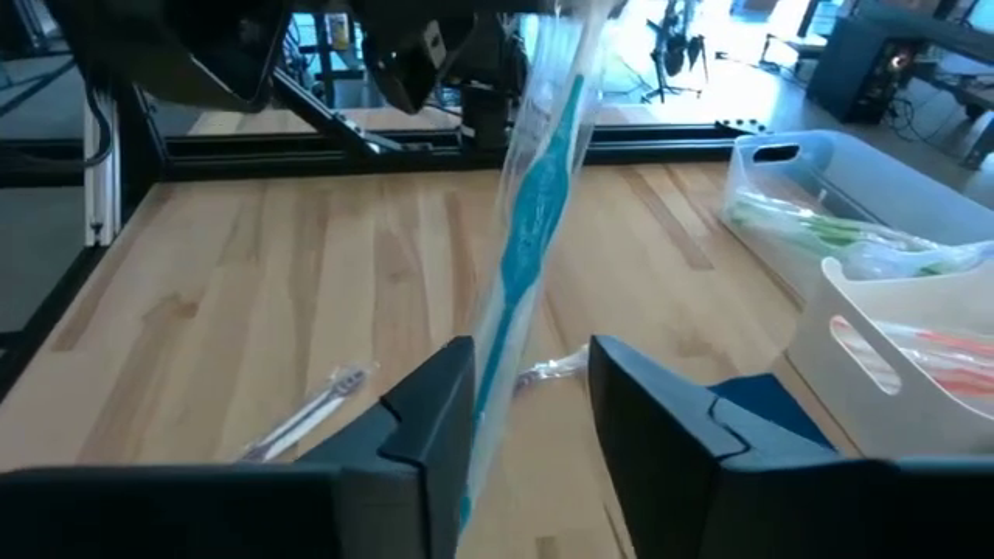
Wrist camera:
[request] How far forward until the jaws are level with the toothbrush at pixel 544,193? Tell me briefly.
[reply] The toothbrush at pixel 544,193: 0.024 metres.
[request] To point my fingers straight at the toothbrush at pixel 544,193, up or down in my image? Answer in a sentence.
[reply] Nudge it up.
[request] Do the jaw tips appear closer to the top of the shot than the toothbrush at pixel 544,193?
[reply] No.
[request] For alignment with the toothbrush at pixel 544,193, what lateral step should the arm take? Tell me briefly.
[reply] Probably 0.001 metres to the right.
